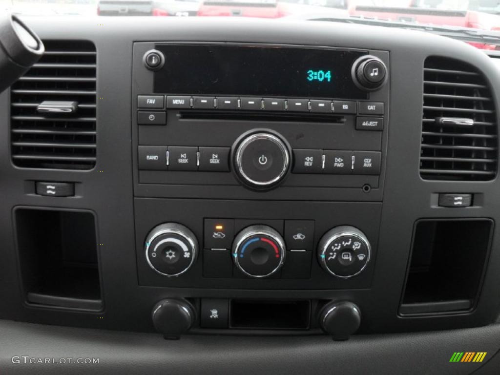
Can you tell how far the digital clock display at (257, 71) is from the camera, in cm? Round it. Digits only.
74

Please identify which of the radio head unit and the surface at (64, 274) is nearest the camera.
radio head unit

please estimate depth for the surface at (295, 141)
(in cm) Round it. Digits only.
75

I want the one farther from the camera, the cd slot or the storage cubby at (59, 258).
storage cubby

